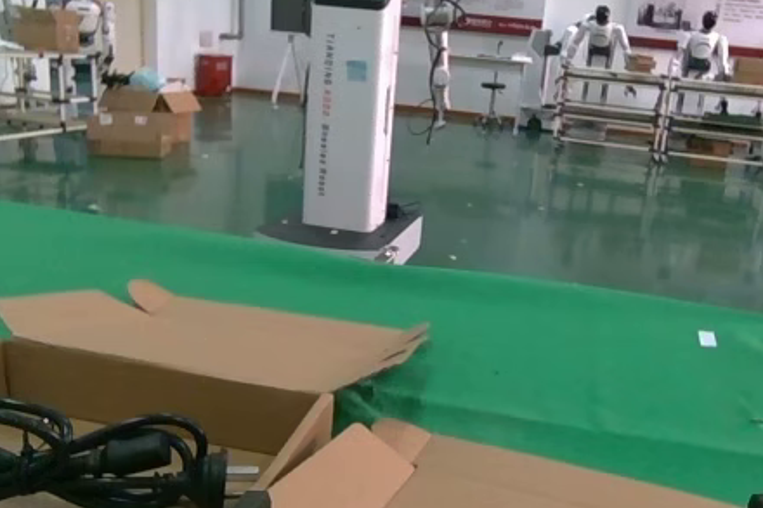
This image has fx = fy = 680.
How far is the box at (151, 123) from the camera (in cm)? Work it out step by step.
Actual size ~ 70.8 cm
Endpoints: (89, 121), (191, 125)
Apparent size = sqrt((191 - 89)**2 + (125 - 121)**2) = 102 px
Depth = focal length * actual size / apparent size = 680 * 70.8 / 102 = 472.0 cm
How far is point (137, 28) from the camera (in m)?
6.257
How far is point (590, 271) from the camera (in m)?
3.281
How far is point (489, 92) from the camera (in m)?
6.740
